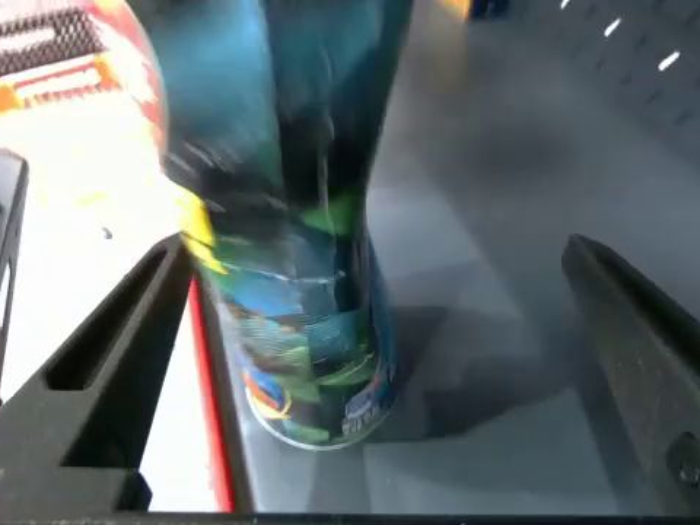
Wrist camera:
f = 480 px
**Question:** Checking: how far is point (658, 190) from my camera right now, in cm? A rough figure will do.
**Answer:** Roughly 29 cm from the viewpoint.

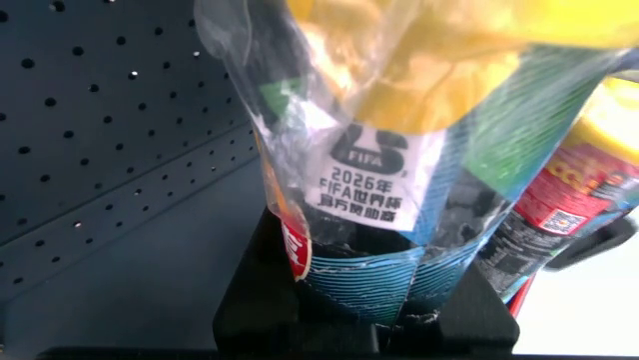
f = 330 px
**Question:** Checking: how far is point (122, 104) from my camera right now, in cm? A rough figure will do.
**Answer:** Roughly 23 cm from the viewpoint.

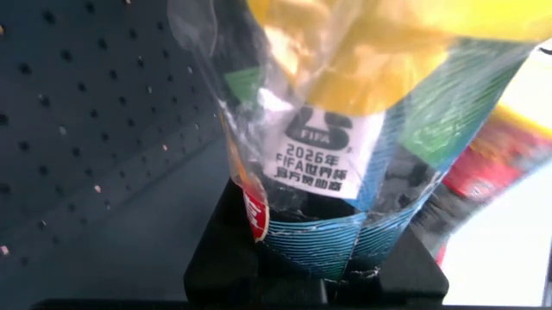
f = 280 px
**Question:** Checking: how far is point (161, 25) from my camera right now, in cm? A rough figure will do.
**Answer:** Roughly 23 cm from the viewpoint.

